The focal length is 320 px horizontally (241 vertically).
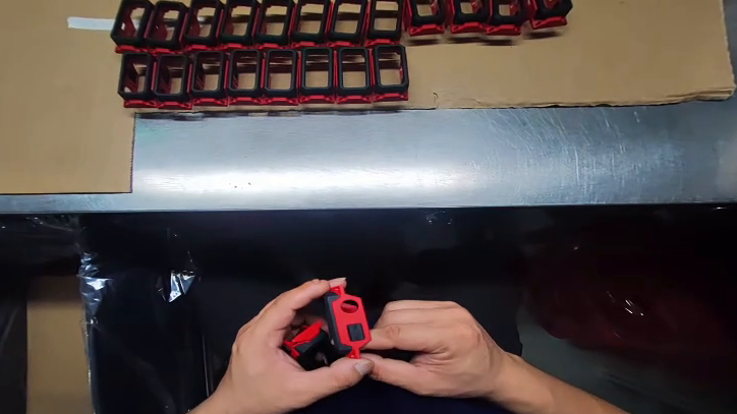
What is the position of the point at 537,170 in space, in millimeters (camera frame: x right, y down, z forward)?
(149, -39, 327)

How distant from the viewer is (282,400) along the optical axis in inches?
6.68

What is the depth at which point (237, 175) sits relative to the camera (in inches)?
11.73

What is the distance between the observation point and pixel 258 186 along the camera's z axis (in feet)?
0.970

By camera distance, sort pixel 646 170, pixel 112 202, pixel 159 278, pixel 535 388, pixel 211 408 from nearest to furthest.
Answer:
pixel 211 408 < pixel 535 388 < pixel 112 202 < pixel 646 170 < pixel 159 278

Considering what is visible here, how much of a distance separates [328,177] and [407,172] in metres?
0.071

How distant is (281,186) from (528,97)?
248 millimetres

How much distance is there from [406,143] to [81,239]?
408 mm

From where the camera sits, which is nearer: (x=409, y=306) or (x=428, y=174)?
(x=409, y=306)

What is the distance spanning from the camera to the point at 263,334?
0.621ft

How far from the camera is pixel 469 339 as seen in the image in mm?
194

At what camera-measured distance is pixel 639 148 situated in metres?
0.346

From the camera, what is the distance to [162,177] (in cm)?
29.0

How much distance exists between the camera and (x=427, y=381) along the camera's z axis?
191 millimetres

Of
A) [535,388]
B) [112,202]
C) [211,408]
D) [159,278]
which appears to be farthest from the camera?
[159,278]

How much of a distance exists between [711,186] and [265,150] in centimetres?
40.4

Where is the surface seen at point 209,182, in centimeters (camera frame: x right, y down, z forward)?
(-14.5, -3.1, 29.2)

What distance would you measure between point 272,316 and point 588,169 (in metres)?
0.323

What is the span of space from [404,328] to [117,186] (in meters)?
0.297

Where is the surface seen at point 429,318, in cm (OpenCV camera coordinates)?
(4.2, 10.0, 20.8)

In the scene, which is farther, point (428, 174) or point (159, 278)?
point (159, 278)

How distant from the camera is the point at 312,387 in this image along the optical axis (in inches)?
6.83
